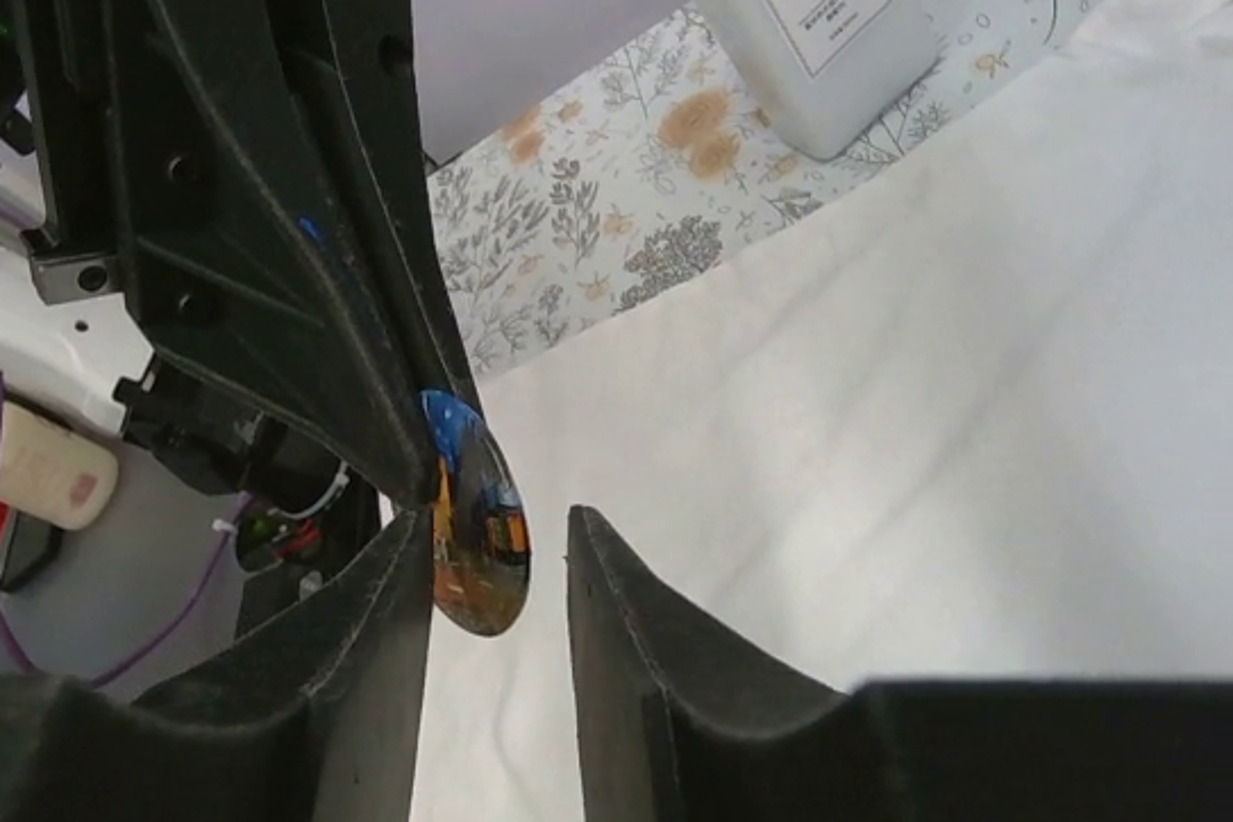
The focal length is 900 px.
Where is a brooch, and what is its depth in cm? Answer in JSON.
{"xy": [475, 505], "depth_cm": 14.4}
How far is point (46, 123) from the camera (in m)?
0.171
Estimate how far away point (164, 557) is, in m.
0.670
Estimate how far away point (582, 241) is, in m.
0.532
